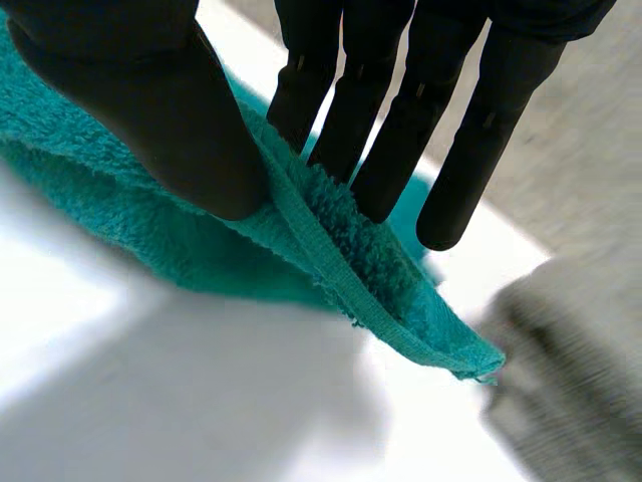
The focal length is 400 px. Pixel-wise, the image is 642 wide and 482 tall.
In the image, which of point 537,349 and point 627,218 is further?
point 627,218

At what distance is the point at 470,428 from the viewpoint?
0.206 meters

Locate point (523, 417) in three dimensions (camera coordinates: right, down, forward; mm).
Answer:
(108, 94, 206)

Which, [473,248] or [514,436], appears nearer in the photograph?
[514,436]

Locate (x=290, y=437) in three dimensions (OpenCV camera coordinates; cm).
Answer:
(-1.0, 7.7, 15.2)

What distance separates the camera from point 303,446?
0.152 metres

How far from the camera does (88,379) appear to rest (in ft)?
0.426

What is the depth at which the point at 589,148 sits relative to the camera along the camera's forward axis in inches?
20.30

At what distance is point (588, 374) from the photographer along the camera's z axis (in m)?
0.199

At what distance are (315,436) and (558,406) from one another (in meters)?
0.134

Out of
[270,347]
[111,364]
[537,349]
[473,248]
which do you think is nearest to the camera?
[111,364]

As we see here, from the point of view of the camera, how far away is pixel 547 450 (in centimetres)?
19.9

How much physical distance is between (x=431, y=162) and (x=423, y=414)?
468mm

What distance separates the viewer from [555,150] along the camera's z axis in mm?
533

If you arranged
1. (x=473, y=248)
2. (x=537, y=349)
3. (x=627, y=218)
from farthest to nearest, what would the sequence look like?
(x=627, y=218) → (x=473, y=248) → (x=537, y=349)

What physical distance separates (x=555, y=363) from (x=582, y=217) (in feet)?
1.401

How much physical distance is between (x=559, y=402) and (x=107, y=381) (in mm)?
212

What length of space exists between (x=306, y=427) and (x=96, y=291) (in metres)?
0.098

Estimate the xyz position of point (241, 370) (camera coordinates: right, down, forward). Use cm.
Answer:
(-3.1, 5.4, 16.1)

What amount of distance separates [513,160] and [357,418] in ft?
1.642

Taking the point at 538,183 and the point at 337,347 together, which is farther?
the point at 538,183

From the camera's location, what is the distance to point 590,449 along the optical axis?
0.637 ft

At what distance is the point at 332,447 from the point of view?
158mm
